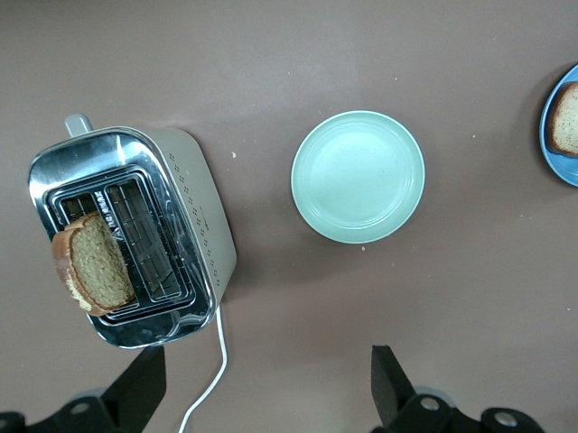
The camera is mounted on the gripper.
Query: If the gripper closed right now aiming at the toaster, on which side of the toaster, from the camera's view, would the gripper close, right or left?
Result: Right.
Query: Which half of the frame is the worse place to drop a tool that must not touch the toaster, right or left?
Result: Left.
